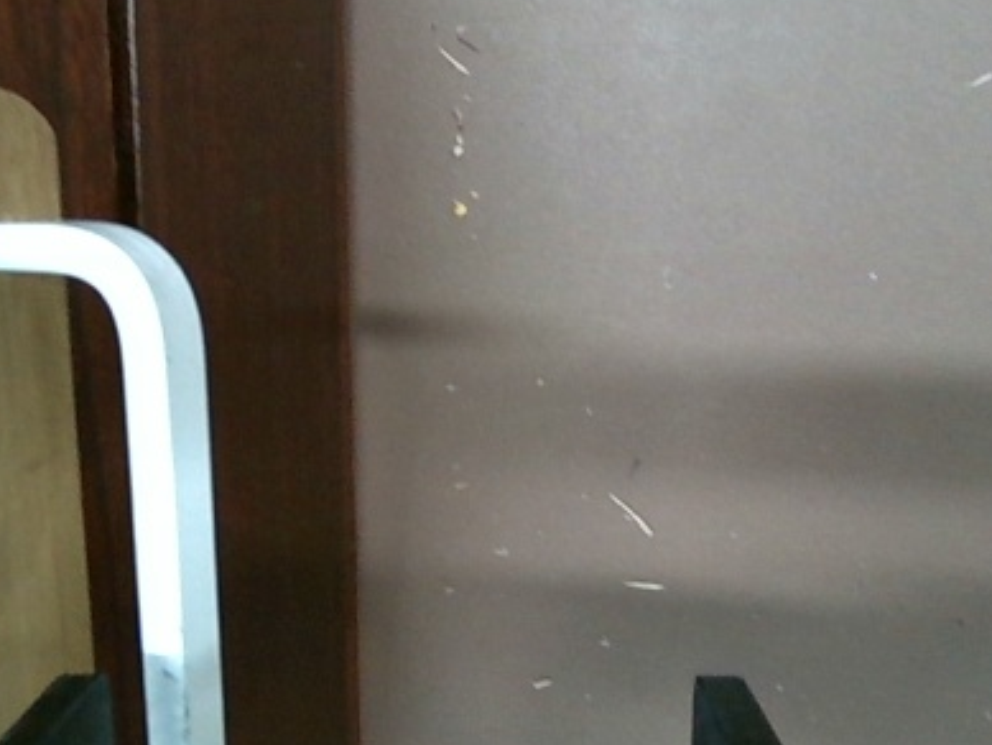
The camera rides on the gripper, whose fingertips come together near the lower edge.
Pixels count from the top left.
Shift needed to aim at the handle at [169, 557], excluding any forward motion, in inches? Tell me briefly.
Go 1.4 in left and 1.1 in up.
